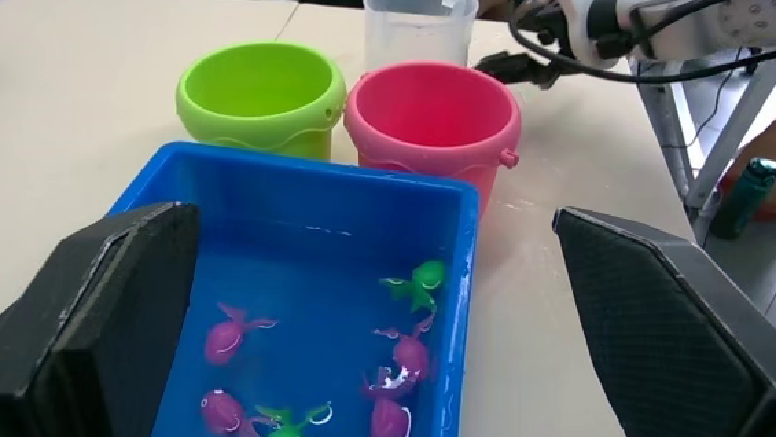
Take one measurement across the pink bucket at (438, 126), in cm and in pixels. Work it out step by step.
True size ≈ 12.2 cm
Endpoints: (351, 90), (518, 159)
Size in the image = sqrt((518 - 351)^2 + (159 - 90)^2) = 181 px
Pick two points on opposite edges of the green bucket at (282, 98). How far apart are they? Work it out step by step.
True size ≈ 11.9 cm
Endpoints: (180, 83), (342, 107)
Size in the image = sqrt((342 - 180)^2 + (107 - 83)^2) = 164 px
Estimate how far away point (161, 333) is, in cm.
7.7
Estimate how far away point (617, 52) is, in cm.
42.3
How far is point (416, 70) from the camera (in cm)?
40.9
